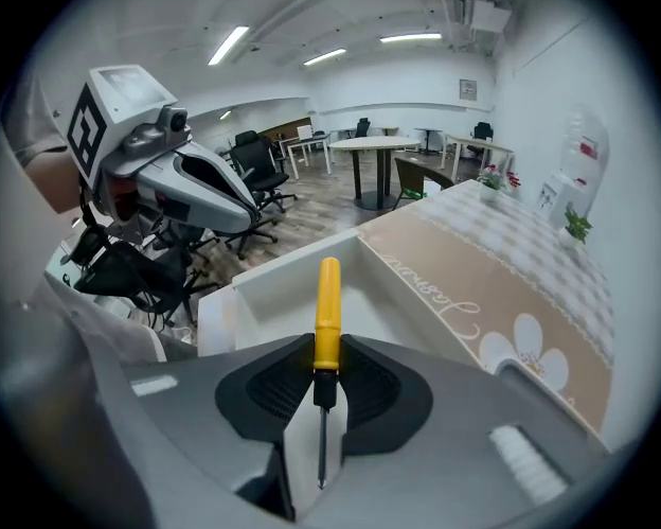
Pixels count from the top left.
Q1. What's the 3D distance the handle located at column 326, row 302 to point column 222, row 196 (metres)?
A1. Roughly 0.12 m.

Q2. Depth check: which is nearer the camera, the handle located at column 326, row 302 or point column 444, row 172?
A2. The handle located at column 326, row 302.

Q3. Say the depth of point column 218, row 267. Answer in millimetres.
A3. Roughly 1586 mm.

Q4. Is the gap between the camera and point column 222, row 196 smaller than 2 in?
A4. No.

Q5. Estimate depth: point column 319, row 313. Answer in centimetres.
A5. Roughly 12 cm.

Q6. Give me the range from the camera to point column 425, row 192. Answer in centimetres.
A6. Roughly 117 cm.

